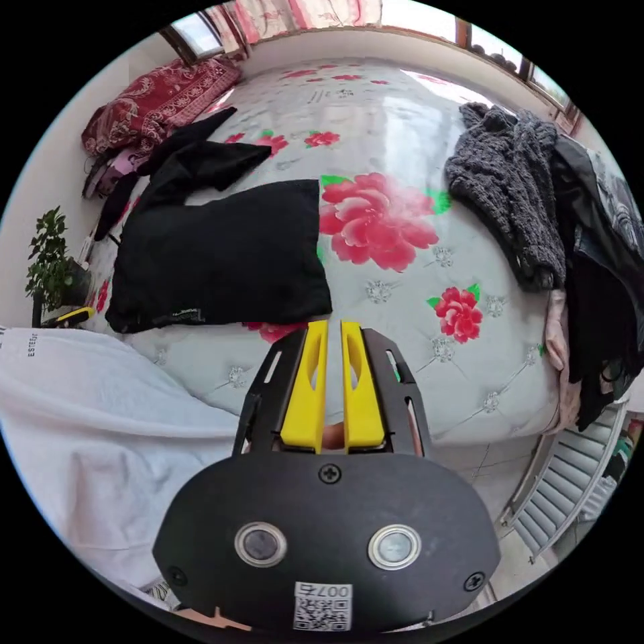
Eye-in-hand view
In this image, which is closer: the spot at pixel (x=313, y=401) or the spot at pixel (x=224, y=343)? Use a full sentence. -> Comparing how far the spot at pixel (x=313, y=401) and the spot at pixel (x=224, y=343) are from the camera, the nearer is the spot at pixel (x=313, y=401).
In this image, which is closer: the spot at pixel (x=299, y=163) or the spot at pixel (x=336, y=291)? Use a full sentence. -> Comparing how far the spot at pixel (x=299, y=163) and the spot at pixel (x=336, y=291) are from the camera, the nearer is the spot at pixel (x=336, y=291).
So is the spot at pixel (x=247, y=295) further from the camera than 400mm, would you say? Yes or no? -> no
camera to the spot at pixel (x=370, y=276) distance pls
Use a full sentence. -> The range from the camera to the spot at pixel (x=370, y=276) is 235mm.
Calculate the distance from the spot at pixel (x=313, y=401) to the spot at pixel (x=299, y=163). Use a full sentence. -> The direct distance between the spot at pixel (x=313, y=401) and the spot at pixel (x=299, y=163) works out to 408mm.
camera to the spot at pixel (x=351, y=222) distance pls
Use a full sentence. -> In this image, the depth of the spot at pixel (x=351, y=222) is roughly 249mm.
